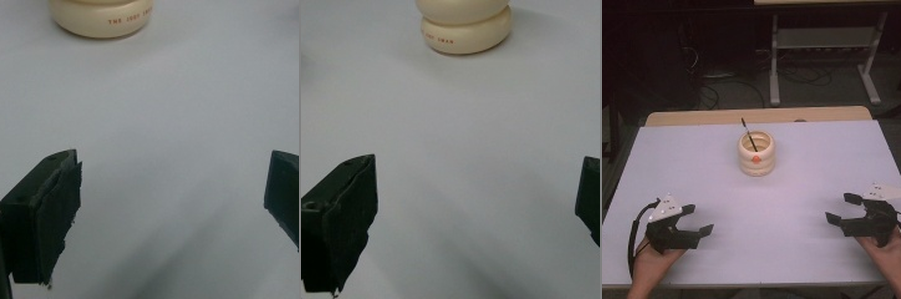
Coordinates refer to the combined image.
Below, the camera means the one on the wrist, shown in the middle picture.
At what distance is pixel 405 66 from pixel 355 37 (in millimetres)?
116

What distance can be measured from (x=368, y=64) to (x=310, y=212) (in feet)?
0.88

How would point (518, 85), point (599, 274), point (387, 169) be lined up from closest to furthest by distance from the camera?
point (599, 274) < point (387, 169) < point (518, 85)

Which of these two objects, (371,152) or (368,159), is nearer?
(368,159)

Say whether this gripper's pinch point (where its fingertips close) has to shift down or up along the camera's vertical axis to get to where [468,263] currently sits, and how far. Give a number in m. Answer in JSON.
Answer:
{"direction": "down", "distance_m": 0.053}

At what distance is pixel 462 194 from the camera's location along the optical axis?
174 mm

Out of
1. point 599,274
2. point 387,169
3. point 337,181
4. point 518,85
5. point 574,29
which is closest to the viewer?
point 337,181

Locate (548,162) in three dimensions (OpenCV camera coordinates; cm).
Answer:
(6.5, 0.9, 18.0)

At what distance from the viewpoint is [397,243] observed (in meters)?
0.16

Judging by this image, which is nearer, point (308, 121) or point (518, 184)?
point (518, 184)

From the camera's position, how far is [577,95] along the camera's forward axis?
216 mm

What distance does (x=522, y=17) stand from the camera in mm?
319

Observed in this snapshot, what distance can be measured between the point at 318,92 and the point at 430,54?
0.13 m

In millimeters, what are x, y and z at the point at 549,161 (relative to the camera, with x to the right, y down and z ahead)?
(66, 8, 180)

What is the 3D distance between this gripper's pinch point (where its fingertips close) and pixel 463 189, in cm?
6.6

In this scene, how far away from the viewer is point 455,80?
0.26 meters

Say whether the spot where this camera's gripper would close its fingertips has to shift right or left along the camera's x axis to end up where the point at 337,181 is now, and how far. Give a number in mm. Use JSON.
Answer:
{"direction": "left", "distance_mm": 41}

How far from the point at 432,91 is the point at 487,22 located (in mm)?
90

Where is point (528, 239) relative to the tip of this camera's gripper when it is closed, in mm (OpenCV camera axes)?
(34, 41, 36)

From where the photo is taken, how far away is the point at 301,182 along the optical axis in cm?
20.2

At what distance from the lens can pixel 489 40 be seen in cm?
27.5

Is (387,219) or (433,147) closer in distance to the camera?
(387,219)

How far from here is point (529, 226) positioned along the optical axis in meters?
0.15

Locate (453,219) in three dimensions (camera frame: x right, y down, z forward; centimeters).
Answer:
(0.2, 4.3, 16.3)

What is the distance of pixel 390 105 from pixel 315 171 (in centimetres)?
8.5

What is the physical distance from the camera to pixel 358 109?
0.25 metres

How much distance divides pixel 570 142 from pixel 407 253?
130mm
